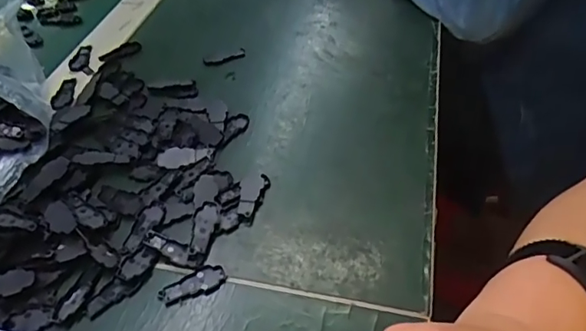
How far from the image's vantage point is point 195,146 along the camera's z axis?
0.387 meters

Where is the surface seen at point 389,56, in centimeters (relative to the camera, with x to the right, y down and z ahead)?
(9.1, -10.3, 47.8)

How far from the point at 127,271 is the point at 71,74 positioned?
0.752 feet

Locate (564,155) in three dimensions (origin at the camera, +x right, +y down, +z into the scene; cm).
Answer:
(38.8, -1.4, 71.4)

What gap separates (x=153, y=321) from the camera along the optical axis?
290mm

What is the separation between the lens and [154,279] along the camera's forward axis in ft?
1.015

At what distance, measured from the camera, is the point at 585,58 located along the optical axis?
603 mm

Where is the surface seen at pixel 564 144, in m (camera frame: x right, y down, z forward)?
(0.384, -0.029, 0.705)

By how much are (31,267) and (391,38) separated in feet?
1.191

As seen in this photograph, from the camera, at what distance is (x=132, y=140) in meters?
0.385

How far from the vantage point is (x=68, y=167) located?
0.358 metres

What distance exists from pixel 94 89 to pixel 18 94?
0.186 ft

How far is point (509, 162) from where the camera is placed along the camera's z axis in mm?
708

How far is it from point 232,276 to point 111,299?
70 mm

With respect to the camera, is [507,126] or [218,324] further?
[507,126]

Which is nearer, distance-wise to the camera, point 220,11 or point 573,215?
point 573,215

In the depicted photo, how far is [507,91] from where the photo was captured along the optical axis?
630mm

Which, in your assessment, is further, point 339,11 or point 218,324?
point 339,11

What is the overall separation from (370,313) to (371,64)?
0.813 ft

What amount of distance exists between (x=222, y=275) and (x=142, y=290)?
0.156 ft

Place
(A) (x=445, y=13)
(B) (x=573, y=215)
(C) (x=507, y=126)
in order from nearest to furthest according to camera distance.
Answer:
1. (B) (x=573, y=215)
2. (A) (x=445, y=13)
3. (C) (x=507, y=126)

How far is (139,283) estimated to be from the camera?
1.003 feet

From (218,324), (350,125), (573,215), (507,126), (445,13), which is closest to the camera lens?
(218,324)
